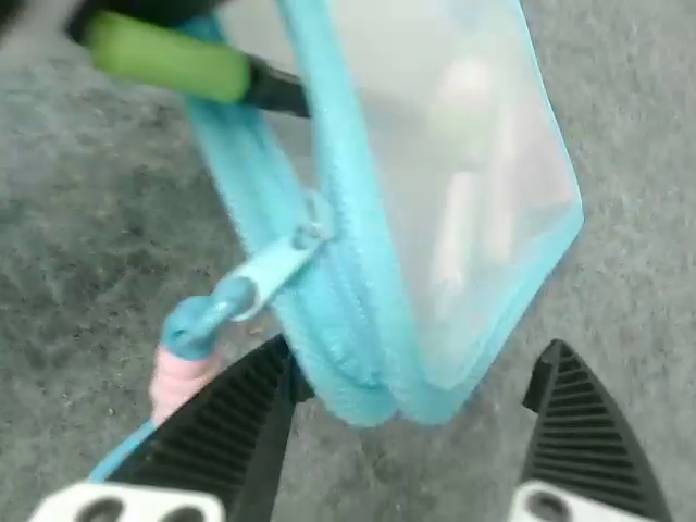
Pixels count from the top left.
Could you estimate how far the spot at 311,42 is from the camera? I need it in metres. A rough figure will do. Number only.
0.11
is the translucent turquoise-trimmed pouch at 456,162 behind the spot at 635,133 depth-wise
Nope.
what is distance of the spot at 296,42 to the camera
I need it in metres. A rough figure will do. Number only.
0.11
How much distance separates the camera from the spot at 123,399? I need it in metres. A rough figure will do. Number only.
0.18
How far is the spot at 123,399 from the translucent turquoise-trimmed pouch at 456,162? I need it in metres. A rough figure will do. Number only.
0.17
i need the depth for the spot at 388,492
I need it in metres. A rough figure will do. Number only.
0.20
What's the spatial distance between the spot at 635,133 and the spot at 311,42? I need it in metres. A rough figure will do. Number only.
0.25
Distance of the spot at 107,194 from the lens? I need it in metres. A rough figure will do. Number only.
0.19
